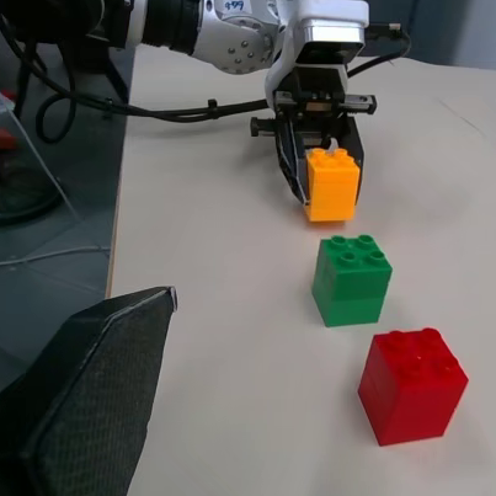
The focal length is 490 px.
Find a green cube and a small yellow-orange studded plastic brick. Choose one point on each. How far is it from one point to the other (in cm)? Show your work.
Green cube: pixel (352, 268), depth: about 23.6 cm
Small yellow-orange studded plastic brick: pixel (334, 172), depth: about 30.1 cm
Gap in the image plane: about 6.0 cm
Depth gap = 30.1 - 23.6 = 6.5 cm
Straight-line distance = sqrt(gap in the image plane^2 + depth gap^2) = sqrt(6.0^2 + 6.5^2) = 8.8 cm
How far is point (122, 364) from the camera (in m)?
0.074
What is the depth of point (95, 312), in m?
0.076
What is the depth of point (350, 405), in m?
0.210
